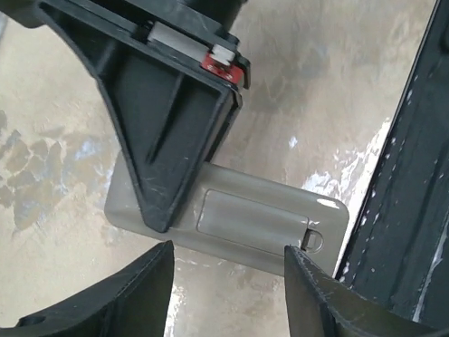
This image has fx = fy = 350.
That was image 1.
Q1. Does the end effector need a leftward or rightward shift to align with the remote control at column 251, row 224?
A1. right

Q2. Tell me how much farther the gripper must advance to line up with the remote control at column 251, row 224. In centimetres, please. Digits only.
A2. 2.9

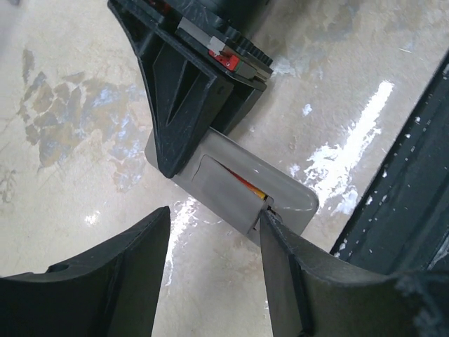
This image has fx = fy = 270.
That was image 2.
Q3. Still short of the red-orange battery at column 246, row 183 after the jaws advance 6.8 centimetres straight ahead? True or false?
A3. False.

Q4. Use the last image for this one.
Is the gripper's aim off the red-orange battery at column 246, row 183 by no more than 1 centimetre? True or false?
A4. False.

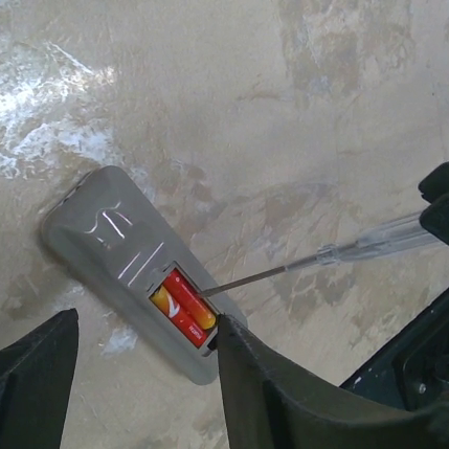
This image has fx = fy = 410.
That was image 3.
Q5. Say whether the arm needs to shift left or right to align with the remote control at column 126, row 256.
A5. left

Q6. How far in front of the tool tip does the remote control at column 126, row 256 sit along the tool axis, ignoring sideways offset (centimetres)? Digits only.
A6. 4.5

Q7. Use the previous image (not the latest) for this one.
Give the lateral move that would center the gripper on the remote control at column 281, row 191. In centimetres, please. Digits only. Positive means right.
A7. +4.0

